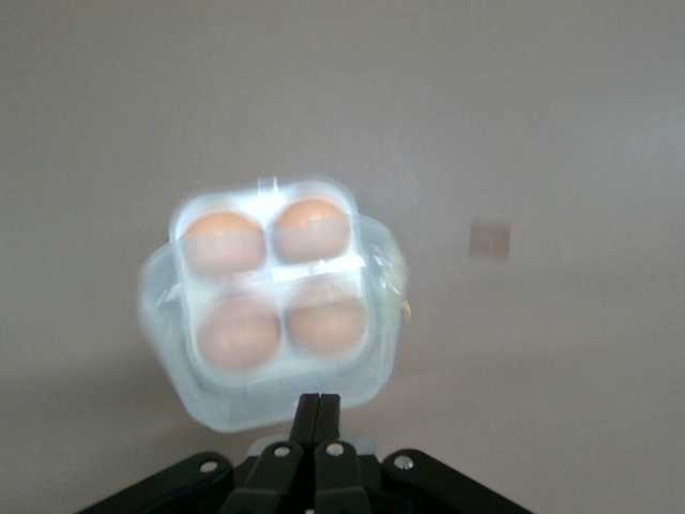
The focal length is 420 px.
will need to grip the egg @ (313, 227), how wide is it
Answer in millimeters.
About 37 mm
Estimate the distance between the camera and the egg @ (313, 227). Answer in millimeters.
About 213 mm
